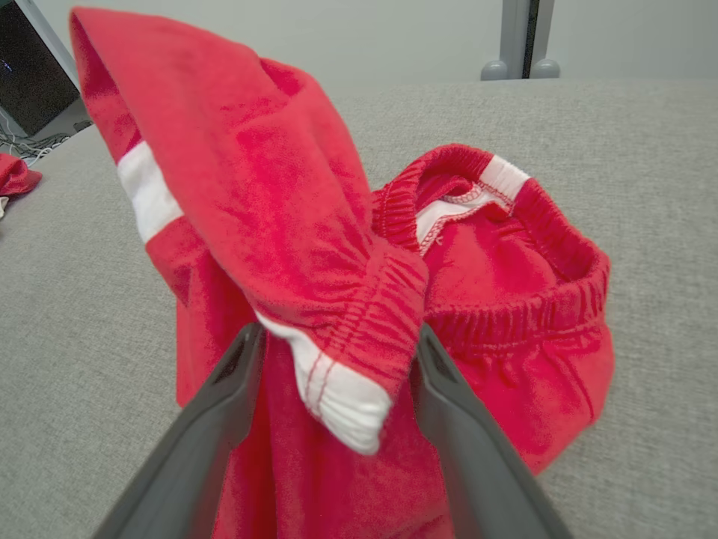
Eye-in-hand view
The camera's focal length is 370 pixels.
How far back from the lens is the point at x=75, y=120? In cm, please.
The depth is 157.7cm.
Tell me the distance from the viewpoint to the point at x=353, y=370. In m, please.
I'd say 0.083m.
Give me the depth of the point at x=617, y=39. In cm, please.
The point at x=617, y=39 sits about 50.8cm away.
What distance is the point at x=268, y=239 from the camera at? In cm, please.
About 9.4cm from the camera.
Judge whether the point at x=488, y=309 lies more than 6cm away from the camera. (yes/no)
Yes
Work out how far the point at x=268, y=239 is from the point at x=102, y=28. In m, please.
Approximately 0.080m.
